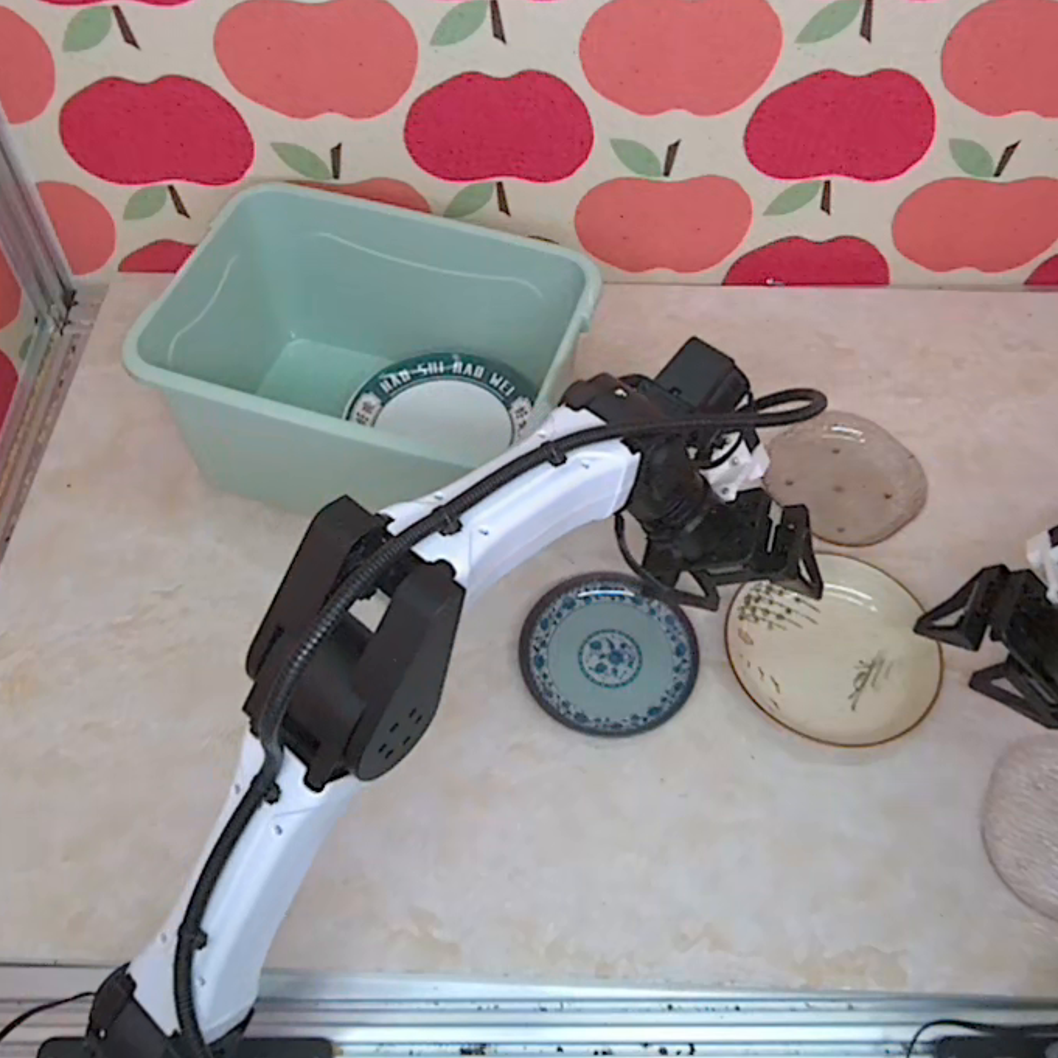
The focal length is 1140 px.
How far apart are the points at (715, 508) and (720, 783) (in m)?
0.231
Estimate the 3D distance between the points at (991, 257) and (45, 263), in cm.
102.5
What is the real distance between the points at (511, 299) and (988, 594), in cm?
47.3
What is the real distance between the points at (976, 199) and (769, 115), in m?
0.253
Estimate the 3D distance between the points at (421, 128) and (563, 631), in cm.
51.1
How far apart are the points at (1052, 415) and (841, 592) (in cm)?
32.6
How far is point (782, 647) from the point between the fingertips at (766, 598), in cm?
6.9
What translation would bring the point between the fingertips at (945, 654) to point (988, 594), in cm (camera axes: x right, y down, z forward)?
0.6, -6.0, -7.3
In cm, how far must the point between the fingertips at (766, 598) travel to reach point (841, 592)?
10.4
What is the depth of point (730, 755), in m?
0.912
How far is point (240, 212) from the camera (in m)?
1.049
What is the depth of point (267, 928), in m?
0.656
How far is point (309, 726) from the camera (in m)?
0.597
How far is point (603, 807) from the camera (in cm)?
88.3
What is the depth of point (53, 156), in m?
1.128
